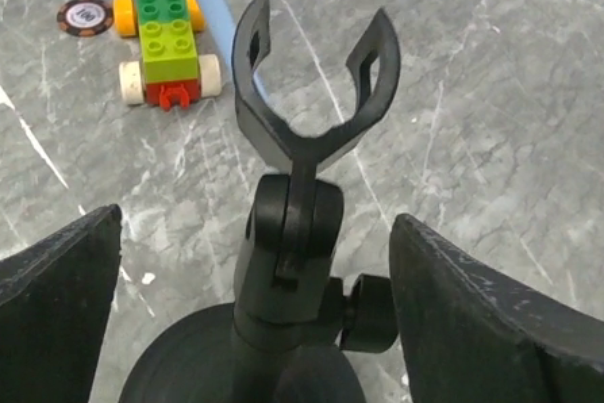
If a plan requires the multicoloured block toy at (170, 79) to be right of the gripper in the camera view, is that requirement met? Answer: no
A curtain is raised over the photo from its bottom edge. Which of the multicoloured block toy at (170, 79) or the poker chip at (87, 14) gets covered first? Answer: the multicoloured block toy
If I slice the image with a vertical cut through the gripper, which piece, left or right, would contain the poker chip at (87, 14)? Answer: left
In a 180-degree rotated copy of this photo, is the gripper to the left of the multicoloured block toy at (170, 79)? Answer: yes
